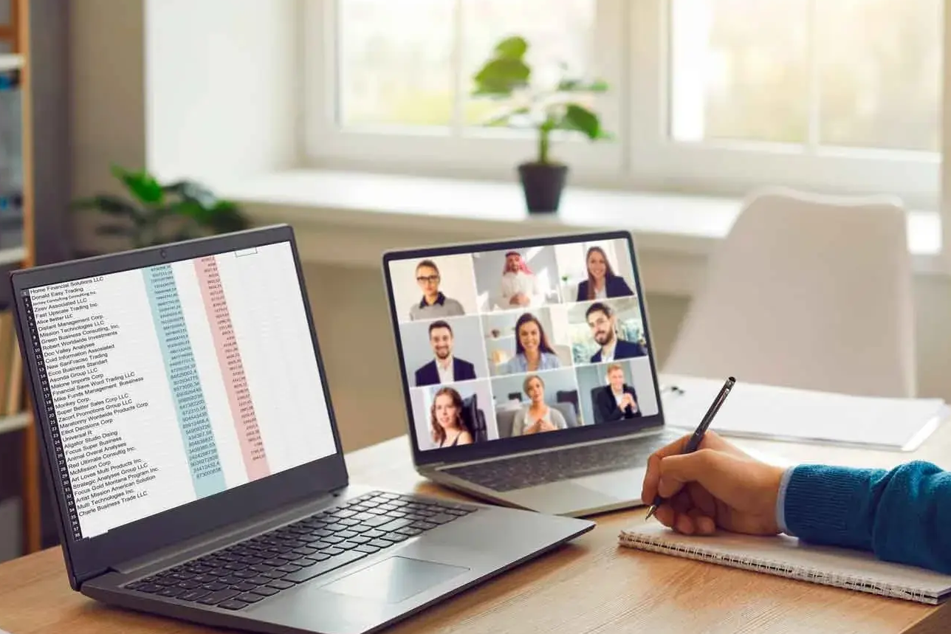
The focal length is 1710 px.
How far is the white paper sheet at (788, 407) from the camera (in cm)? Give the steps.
Opposite edges: (661, 402), (939, 427)
Physical span ≈ 33.6 cm
Span in the image = sqrt((939 - 661)^2 + (427 - 402)^2) = 279 px
Depth = focal length * physical span / span in the image = 1710 * 33.6 / 279 = 205.9 cm
